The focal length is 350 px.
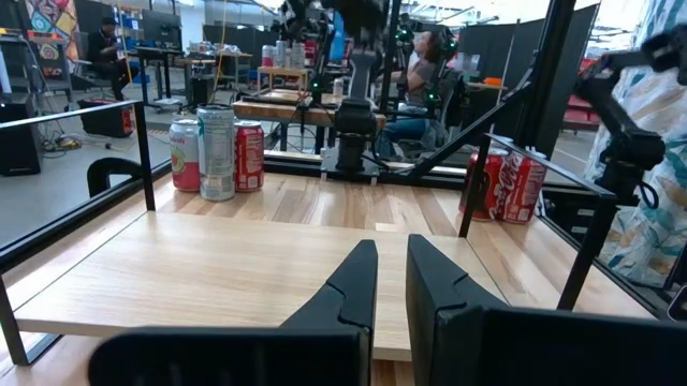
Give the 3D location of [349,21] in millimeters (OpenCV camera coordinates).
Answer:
(7, -301, 599)

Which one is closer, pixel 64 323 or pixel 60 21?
pixel 64 323

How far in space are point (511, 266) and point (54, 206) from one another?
2.942m

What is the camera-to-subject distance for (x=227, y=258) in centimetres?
36.3

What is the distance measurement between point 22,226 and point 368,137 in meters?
2.463

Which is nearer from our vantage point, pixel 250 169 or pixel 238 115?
pixel 250 169

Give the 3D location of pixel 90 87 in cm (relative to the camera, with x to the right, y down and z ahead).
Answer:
(-331.2, -141.1, 446.6)

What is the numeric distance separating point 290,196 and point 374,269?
1.925 ft

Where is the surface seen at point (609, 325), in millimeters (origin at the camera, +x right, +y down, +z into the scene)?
(27, 13, 36)

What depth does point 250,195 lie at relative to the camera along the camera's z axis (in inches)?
25.45

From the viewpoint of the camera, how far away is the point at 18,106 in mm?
2716

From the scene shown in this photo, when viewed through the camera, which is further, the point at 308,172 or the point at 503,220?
the point at 308,172

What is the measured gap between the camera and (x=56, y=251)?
1.364ft

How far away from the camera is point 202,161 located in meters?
0.595

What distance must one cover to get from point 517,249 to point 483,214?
0.114 meters

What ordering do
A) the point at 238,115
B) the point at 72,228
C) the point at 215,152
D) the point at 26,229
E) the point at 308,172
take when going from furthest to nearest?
the point at 26,229, the point at 238,115, the point at 308,172, the point at 215,152, the point at 72,228

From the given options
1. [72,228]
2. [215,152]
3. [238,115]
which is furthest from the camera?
[238,115]

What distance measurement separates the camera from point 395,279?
35.8 centimetres

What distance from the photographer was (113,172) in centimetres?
60.8

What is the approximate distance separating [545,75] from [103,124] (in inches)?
186.49

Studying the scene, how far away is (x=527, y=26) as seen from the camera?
352.0 cm

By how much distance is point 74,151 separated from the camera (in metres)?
3.478

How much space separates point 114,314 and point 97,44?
5.109 meters
